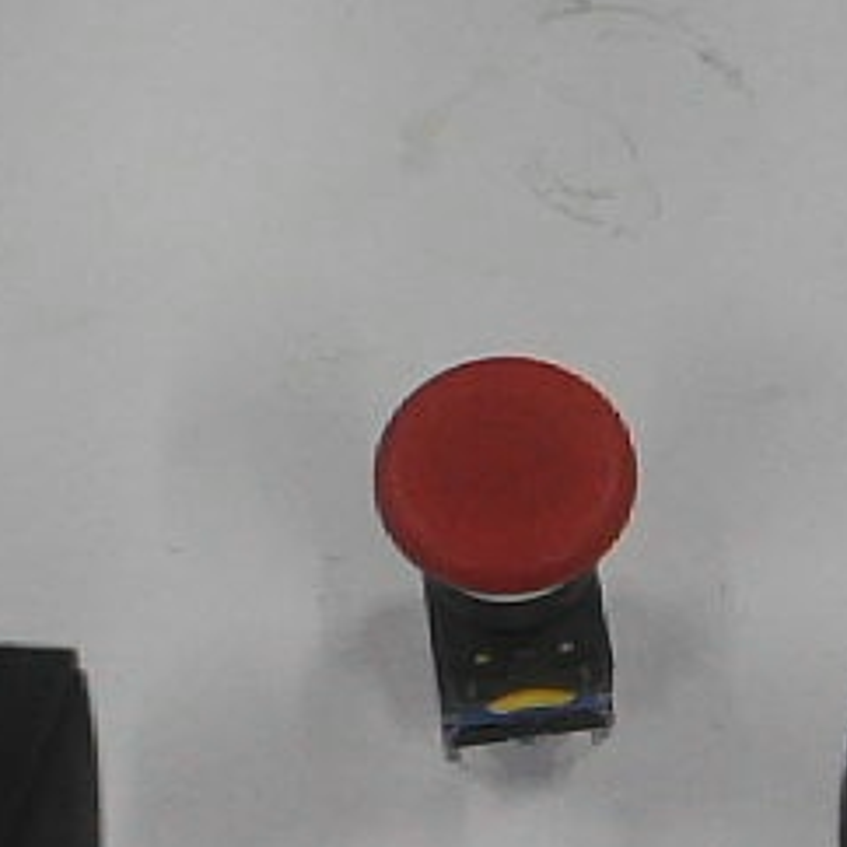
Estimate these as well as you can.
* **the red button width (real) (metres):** 0.038
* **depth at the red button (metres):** 0.250
